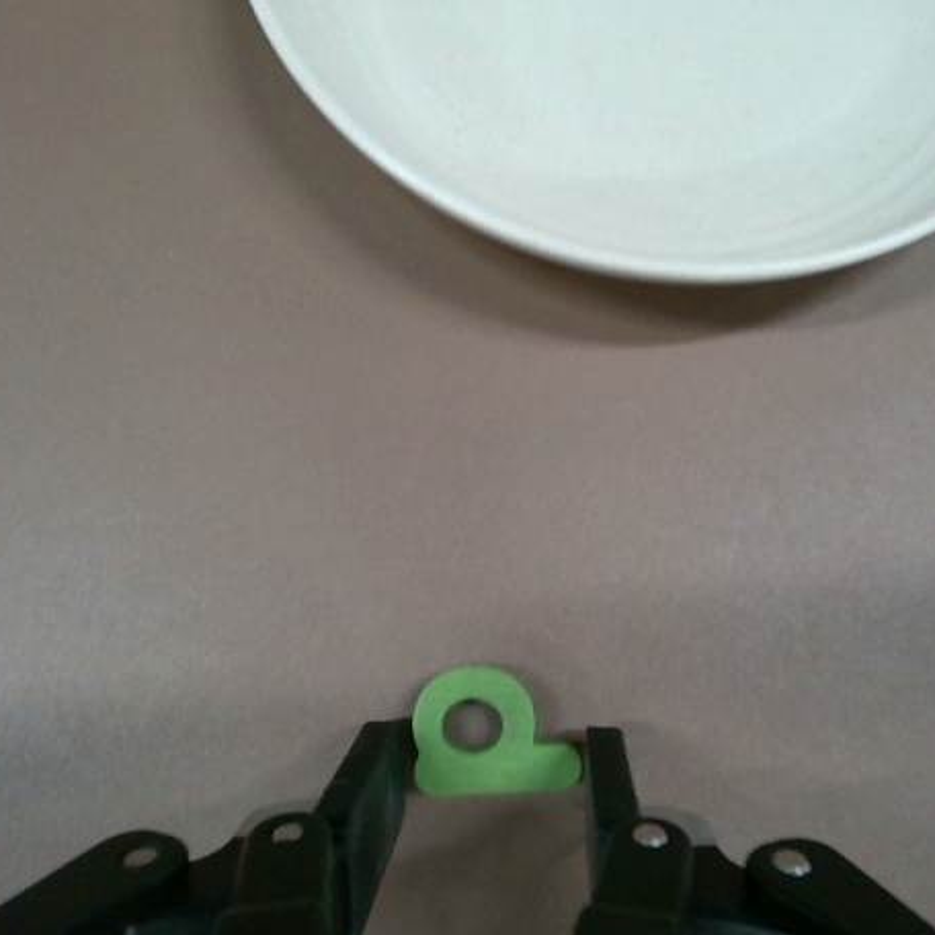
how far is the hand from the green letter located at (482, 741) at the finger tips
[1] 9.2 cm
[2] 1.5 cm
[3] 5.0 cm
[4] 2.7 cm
[2] 1.5 cm
